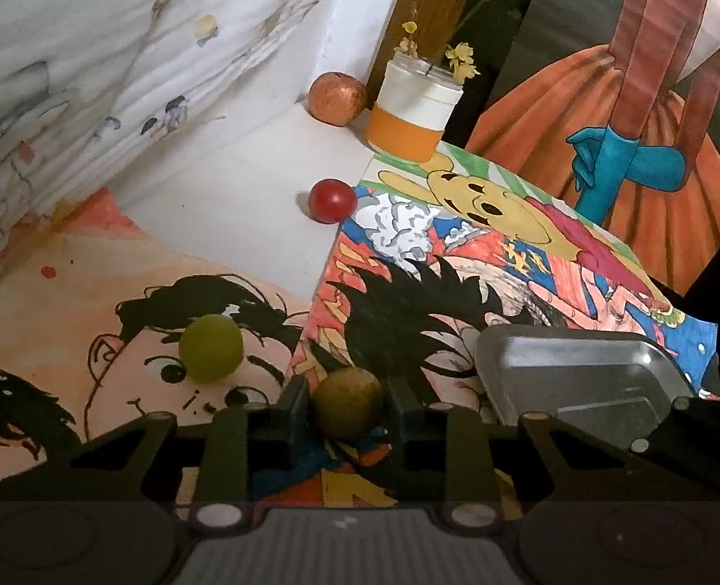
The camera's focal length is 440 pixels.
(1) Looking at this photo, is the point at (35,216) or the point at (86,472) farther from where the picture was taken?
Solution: the point at (35,216)
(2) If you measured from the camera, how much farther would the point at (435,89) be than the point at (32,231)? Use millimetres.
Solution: 252 mm
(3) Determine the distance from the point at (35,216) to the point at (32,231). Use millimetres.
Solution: 7 mm
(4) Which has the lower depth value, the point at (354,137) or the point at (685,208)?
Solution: the point at (354,137)
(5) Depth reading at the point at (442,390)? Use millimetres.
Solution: 206 mm
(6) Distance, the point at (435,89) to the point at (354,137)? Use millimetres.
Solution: 109 mm
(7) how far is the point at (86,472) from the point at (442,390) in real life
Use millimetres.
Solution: 167 mm
